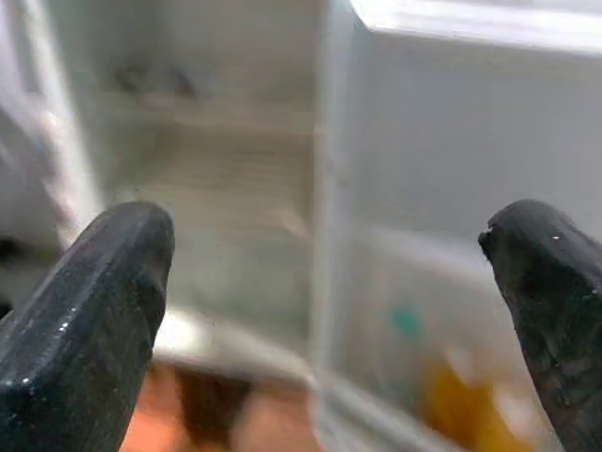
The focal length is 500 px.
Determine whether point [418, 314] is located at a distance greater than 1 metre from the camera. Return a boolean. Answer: false
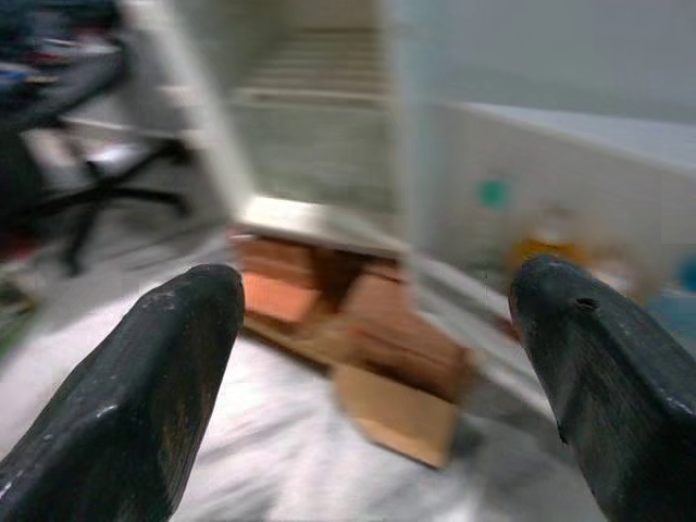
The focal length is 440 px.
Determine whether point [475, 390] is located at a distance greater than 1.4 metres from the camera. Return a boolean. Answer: false
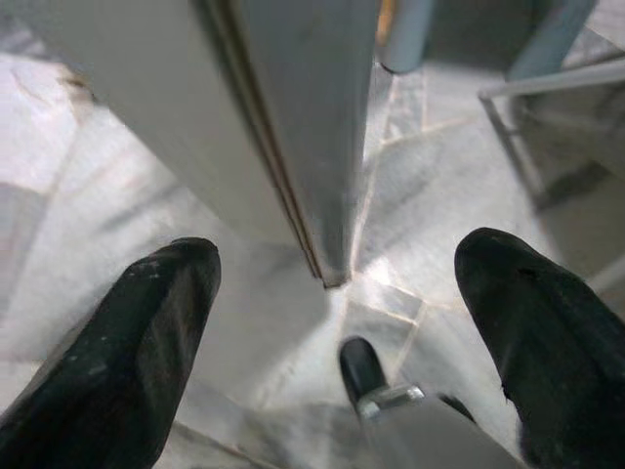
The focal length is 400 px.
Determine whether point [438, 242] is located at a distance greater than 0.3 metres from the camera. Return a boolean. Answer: true
